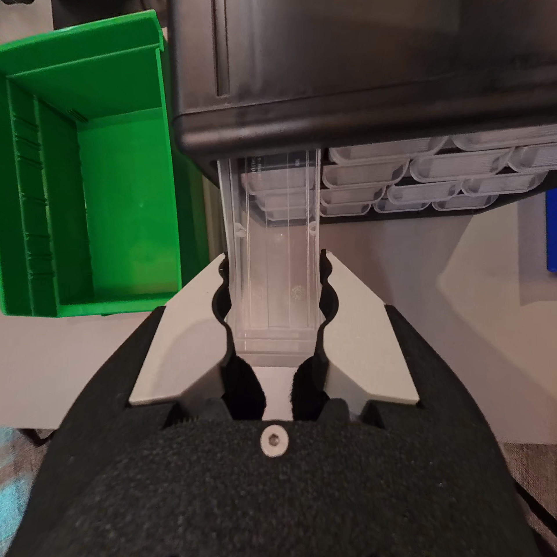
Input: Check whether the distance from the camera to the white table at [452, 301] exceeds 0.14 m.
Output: yes
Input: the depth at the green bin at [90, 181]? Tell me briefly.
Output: That's 0.345 m.
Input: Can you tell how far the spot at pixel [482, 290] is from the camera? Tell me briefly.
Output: About 0.286 m.
